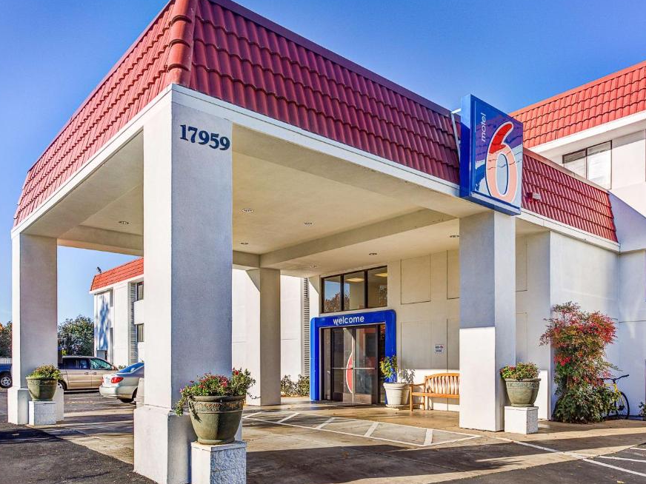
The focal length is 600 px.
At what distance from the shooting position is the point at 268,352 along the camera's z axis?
1671 cm

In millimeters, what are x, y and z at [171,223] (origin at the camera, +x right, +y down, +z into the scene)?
(-1643, -197, 6508)

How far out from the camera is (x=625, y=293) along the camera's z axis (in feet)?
49.1

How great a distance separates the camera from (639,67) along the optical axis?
14.8m

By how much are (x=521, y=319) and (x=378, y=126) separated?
20.7ft

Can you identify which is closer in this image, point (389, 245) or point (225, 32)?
point (225, 32)

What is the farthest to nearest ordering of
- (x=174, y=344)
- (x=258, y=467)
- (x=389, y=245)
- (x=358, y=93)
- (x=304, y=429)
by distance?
(x=389, y=245)
(x=304, y=429)
(x=358, y=93)
(x=258, y=467)
(x=174, y=344)

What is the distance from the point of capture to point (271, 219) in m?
12.9

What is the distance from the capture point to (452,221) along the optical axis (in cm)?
1220

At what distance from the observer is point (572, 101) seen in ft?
53.2

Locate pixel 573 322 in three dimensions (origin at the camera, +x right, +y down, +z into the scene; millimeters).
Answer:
(5198, 1671, 12495)

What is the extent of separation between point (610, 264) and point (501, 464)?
28.2 ft

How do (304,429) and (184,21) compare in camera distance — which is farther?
(304,429)

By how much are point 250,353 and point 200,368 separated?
34.5 ft

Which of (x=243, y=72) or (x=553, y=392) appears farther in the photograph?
(x=553, y=392)

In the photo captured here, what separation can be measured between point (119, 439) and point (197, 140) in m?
5.75

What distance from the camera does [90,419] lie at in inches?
523

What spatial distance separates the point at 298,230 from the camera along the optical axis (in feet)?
46.4

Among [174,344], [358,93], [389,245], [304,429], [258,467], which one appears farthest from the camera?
[389,245]

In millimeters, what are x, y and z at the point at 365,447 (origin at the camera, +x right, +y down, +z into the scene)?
(660, 3186, 9302)

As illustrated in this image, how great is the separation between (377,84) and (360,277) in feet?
30.7

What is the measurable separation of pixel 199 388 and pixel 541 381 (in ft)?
29.2

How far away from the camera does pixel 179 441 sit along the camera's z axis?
6.33m
